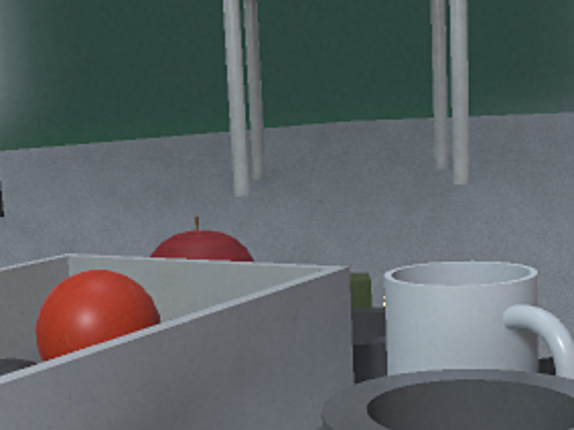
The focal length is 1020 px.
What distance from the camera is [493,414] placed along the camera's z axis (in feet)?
1.339

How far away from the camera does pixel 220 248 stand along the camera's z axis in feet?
2.271

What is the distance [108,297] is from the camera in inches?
17.05

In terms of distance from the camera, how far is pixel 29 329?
0.597 meters

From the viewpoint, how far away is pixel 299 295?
0.489m

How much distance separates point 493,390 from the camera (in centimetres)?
40.7

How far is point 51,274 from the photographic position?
61.3 cm

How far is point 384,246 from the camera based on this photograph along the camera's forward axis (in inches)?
43.89

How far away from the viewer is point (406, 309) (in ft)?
1.480

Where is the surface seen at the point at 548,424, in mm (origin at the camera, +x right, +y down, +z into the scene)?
(99, 80, 394)
